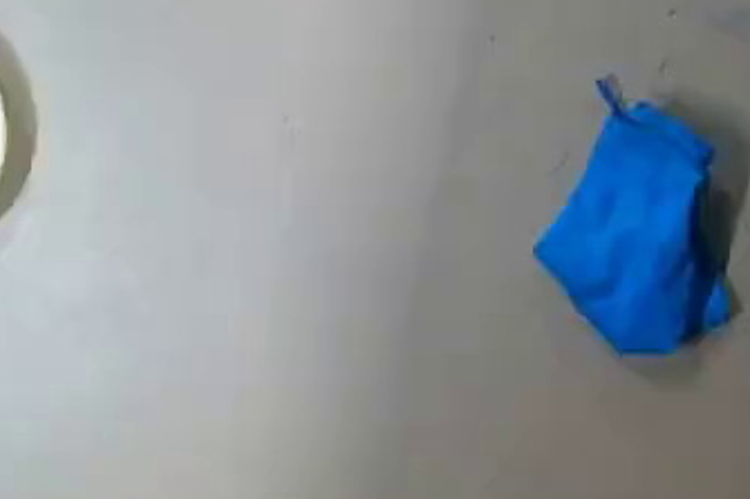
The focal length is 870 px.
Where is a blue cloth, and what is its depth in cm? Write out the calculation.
Location: (625, 249)
Edges: (609, 340), (690, 129)
Span in pixels = √((690 − 609)² + (340 − 129)²) = 226 px
Actual span ≈ 15.0 cm
Depth = focal length × actual span / span in pixels = 870 × 15.0 / 226 = 57.7 cm
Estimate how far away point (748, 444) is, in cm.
62.1
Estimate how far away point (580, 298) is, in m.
0.60
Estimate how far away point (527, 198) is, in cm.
60.8
